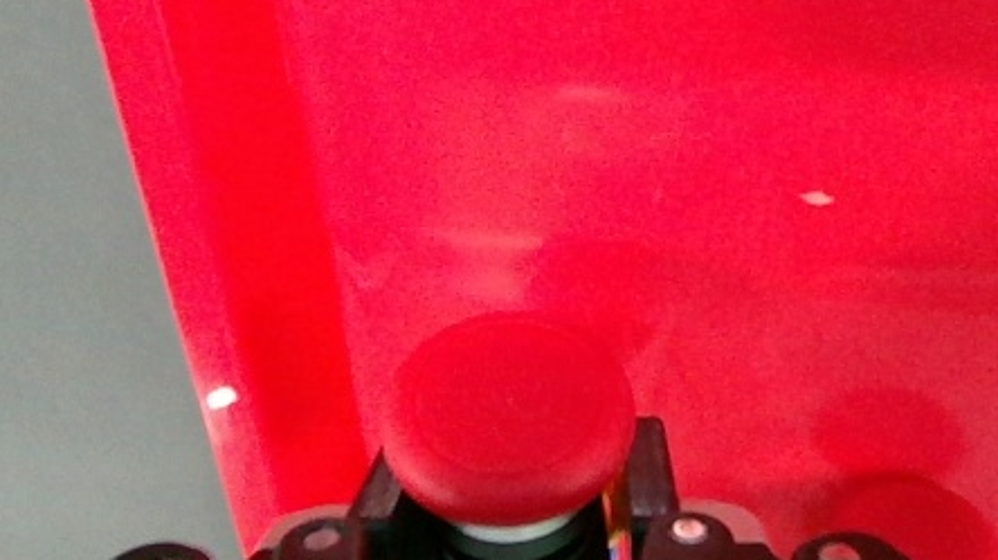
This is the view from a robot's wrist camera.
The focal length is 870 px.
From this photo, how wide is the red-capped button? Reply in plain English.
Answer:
It measures about 3.7 centimeters.
